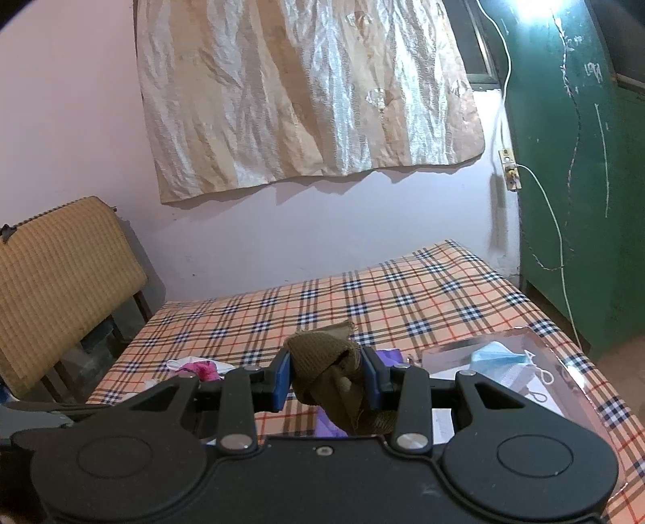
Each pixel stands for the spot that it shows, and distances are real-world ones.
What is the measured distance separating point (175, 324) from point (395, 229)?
0.85 meters

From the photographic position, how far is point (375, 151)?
1012 mm

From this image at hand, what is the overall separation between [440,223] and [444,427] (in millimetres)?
989

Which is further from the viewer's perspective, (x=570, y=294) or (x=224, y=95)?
(x=224, y=95)

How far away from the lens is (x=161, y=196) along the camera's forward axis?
1.09 metres

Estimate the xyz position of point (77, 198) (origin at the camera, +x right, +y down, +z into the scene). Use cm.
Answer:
(-125.2, -43.1, 110.4)

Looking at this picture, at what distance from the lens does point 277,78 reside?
2.976 ft

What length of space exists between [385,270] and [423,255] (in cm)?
11.9

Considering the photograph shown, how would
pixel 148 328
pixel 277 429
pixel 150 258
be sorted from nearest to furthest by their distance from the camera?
pixel 277 429
pixel 148 328
pixel 150 258

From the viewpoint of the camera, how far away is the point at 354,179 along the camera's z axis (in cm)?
106.9

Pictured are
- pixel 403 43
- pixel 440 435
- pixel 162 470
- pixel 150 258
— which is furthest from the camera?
pixel 150 258

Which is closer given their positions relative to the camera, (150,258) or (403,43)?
(403,43)

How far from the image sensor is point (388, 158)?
1020mm

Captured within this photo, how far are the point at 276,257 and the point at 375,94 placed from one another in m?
0.75

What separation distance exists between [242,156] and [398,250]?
705mm

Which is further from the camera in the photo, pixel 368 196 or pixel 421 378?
pixel 368 196

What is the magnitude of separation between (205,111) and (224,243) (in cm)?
54.6

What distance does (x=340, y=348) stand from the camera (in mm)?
126

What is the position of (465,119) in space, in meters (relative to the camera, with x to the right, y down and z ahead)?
(0.534, -0.622, 0.931)

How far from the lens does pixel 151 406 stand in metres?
0.07

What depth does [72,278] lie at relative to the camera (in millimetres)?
763

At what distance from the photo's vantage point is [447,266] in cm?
65.4

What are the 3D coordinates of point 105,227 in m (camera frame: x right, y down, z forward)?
(-0.847, -0.213, 0.928)
